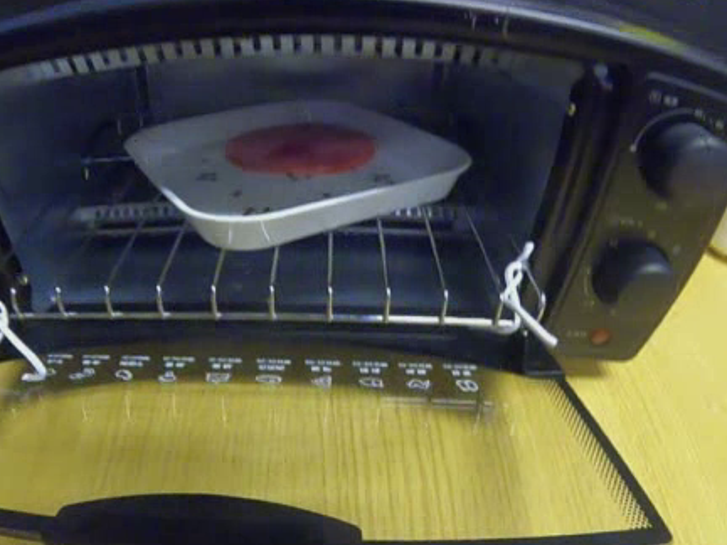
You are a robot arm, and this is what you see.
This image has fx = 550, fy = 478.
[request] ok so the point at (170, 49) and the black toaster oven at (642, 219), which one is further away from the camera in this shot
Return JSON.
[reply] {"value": "black toaster oven at (642, 219)"}
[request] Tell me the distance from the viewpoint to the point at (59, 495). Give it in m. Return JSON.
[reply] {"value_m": 0.19}
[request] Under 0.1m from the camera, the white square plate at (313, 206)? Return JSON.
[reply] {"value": false}
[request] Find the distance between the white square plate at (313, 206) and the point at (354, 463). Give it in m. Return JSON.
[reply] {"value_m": 0.13}
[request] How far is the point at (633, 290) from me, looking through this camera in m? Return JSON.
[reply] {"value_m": 0.23}
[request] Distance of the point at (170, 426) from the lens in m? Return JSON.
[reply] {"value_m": 0.23}
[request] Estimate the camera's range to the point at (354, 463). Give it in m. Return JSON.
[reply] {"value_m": 0.22}
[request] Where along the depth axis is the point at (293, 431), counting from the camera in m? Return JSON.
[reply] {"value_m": 0.23}
